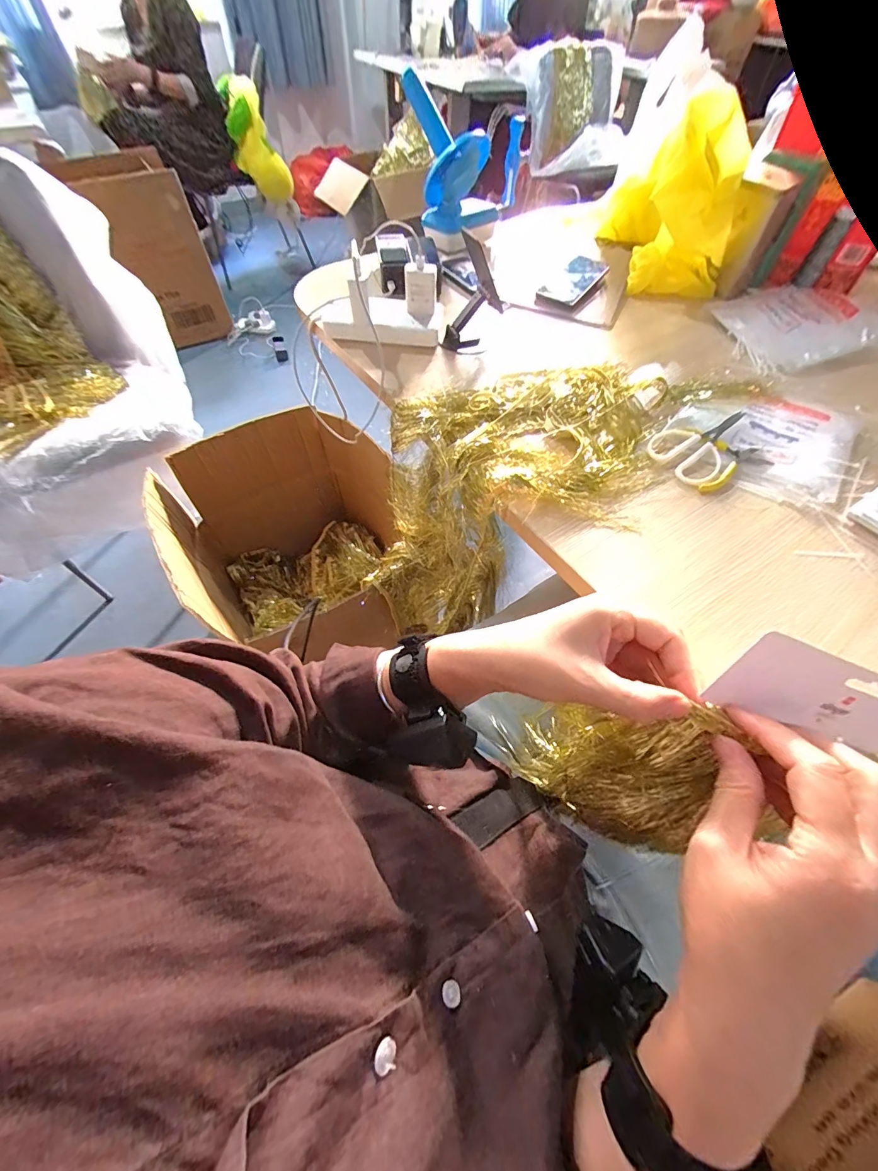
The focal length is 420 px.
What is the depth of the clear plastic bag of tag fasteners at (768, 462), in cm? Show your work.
Edges: (670, 423), (848, 468)
Actual size ≈ 23.6 cm
Size in pixels = √((848 - 670)² + (468 - 423)²) = 184 px
Distance from the camera = focal length · actual size / size in pixels = 420 · 23.6 / 184 = 53.9 cm
